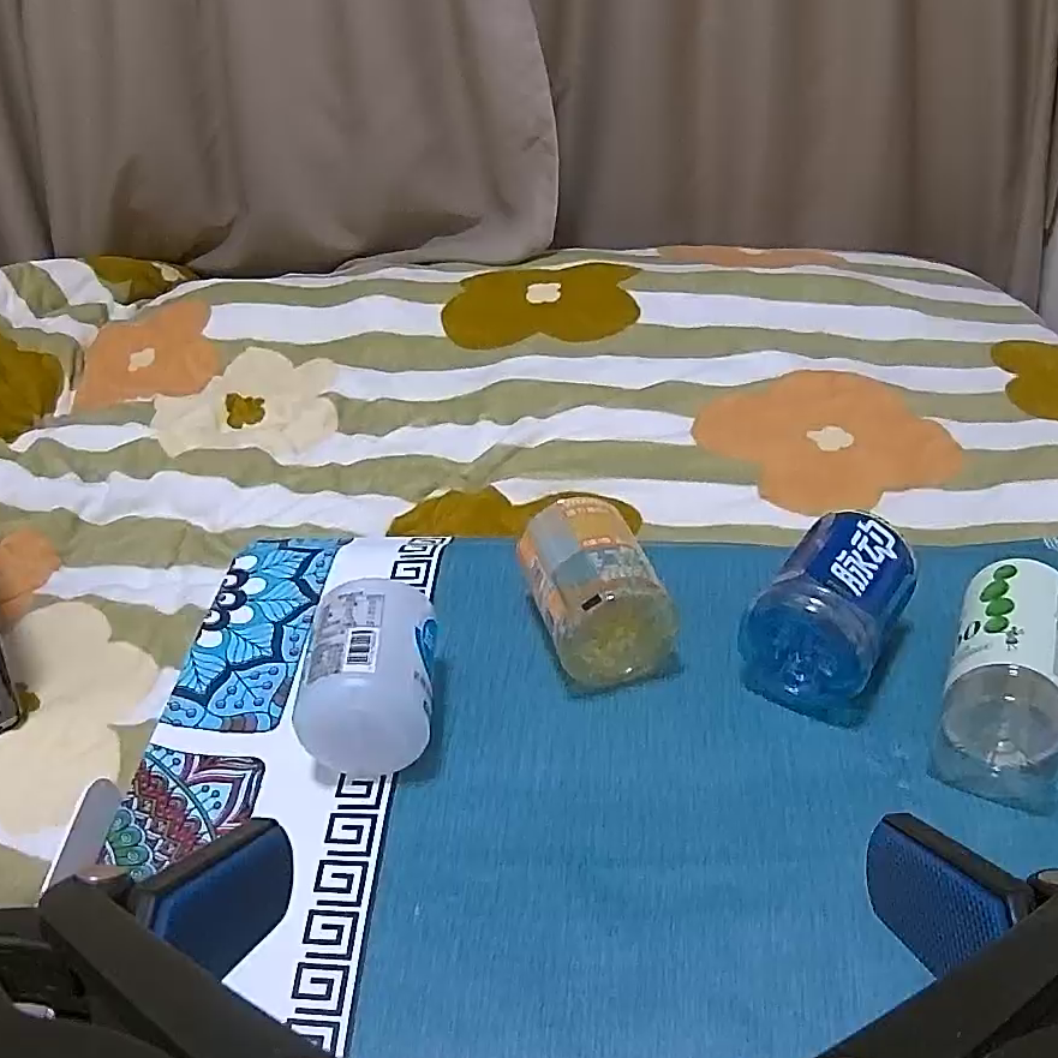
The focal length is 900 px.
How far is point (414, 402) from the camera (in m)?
0.995
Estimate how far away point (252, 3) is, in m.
1.048
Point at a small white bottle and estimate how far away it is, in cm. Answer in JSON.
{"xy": [359, 707], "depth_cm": 35.8}
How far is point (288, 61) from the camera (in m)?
1.122
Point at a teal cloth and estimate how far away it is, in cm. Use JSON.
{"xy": [627, 880], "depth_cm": 34.9}
